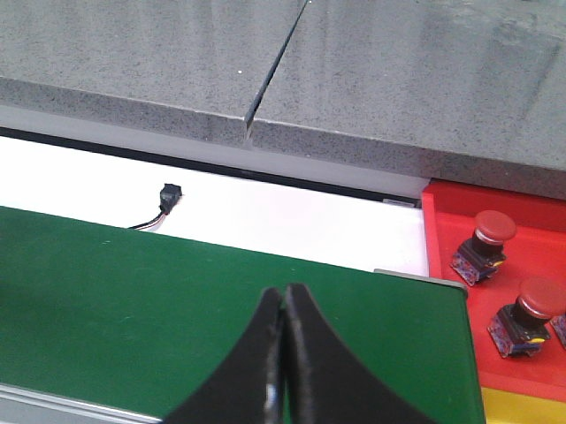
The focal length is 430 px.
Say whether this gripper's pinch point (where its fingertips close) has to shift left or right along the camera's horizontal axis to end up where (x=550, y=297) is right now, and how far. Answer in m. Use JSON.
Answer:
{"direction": "right", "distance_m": 0.215}

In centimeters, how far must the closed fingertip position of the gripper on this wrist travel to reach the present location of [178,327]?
22.6

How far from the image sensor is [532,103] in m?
0.566

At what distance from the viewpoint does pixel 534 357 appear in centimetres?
39.5

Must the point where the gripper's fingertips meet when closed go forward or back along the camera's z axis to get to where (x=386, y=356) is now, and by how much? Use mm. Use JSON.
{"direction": "forward", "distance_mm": 200}

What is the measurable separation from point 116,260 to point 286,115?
0.811ft

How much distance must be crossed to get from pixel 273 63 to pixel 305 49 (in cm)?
7.1

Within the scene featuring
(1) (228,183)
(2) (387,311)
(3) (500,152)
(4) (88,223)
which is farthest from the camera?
(1) (228,183)

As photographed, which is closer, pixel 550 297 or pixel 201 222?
pixel 550 297

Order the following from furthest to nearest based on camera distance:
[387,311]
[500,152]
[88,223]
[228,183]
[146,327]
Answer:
[228,183] → [500,152] → [88,223] → [387,311] → [146,327]

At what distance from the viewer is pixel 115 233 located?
381 millimetres

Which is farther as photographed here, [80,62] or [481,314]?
[80,62]

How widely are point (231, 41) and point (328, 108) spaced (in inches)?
8.39

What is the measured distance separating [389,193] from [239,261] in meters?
0.254

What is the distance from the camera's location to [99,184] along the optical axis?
0.534 metres

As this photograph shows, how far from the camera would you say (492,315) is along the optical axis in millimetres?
426

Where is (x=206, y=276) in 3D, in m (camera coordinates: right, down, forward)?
(-0.060, 0.061, 0.355)

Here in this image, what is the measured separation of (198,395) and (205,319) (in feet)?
0.877

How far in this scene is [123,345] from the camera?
1.006 feet

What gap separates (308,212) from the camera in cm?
52.2

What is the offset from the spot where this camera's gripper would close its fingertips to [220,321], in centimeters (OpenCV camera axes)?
(-4.8, 5.8, 21.0)

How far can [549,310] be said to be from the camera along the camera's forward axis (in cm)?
34.7

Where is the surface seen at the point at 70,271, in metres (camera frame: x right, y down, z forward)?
(-0.167, 0.056, 0.350)

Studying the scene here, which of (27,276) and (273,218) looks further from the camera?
(273,218)

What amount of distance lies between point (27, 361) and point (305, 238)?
0.937 ft

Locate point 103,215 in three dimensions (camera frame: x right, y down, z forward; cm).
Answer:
(-20.0, 1.6, 49.6)

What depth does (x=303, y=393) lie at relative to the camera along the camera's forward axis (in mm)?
70
